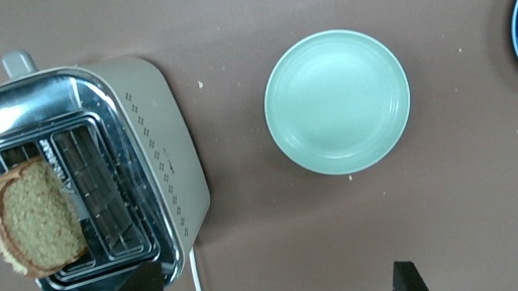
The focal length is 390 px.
**Question:** Would you say the toaster seen at (89, 178) is left or right of the gripper? Format: JSON
**Answer:** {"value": "left"}

**Question:** What's the remaining forward stroke to the toaster seen at (89, 178)? In centimeters, please. Format: JSON
**Answer:** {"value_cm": 22.6}

